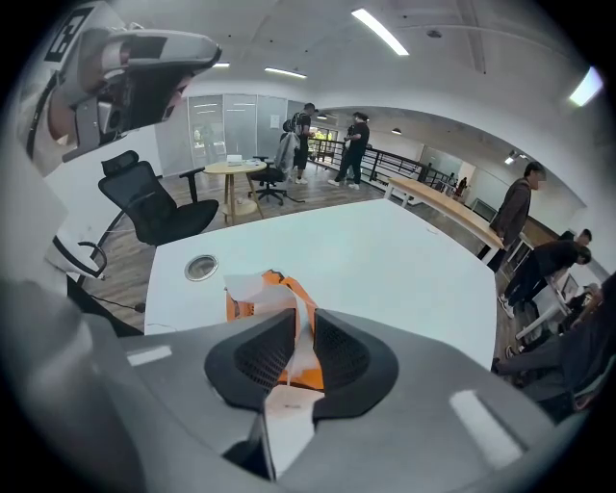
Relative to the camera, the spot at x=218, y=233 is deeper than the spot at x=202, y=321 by 15.9 cm.
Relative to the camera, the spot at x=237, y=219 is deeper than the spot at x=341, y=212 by 124.3 cm.
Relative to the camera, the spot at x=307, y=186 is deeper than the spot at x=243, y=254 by 248.7 cm.
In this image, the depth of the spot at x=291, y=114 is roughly 384.9 cm.
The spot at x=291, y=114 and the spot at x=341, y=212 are 526.5 cm apart.
